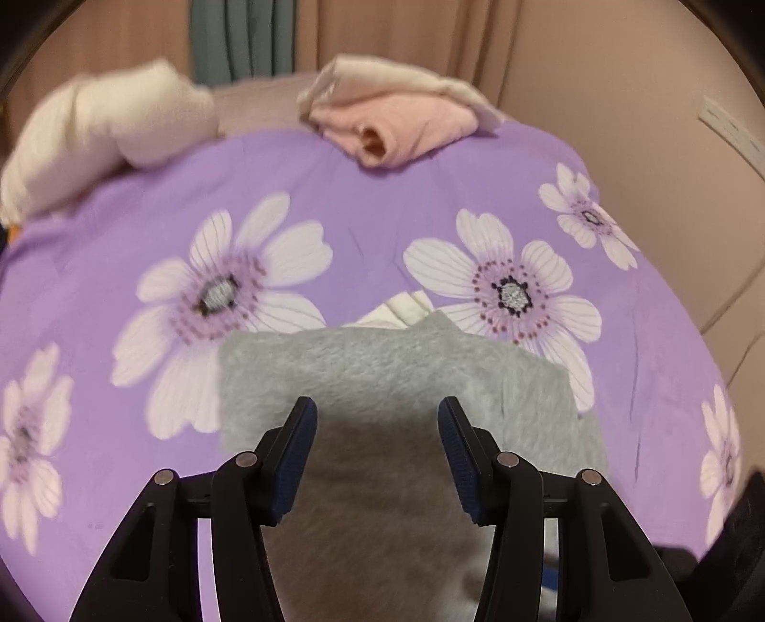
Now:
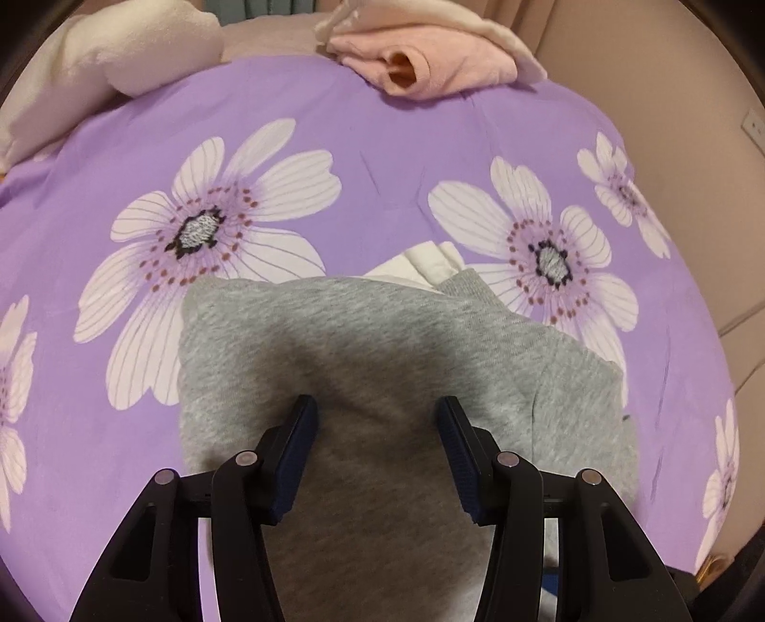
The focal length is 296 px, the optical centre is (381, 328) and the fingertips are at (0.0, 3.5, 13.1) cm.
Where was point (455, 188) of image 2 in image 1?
[425, 244]
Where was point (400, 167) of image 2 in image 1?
[379, 232]
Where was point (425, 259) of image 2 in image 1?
[401, 306]
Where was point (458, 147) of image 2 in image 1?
[426, 206]
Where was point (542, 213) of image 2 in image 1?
[504, 252]
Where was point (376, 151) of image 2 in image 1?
[358, 220]
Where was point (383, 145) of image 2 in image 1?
[363, 213]
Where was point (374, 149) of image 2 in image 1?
[356, 218]
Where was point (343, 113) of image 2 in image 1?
[328, 187]
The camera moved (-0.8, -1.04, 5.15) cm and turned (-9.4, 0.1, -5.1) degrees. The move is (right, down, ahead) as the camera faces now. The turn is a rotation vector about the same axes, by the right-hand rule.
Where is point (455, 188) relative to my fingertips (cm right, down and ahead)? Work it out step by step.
Match in image 1: (425, 244)
Lens distortion: too large to triangulate
Estimated depth ≈ 22.7 cm
Right of the camera ≈ 6.3 cm
Down from the camera ≈ -11.9 cm
Offset = (right, down, depth) - fingertips = (6.3, -11.9, 22.7) - (0.0, 3.5, 13.1) = (6.3, -15.4, 9.6) cm
Between the fingers? no
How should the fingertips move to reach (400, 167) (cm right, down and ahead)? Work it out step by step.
Match in image 1: (379, 232)
Lens distortion: too large to triangulate
Estimated depth ≈ 22.6 cm
Right of the camera ≈ 1.6 cm
Down from the camera ≈ -13.7 cm
Offset = (right, down, depth) - fingertips = (1.6, -13.7, 22.6) - (0.0, 3.5, 13.1) = (1.6, -17.2, 9.5) cm
Between the fingers? no
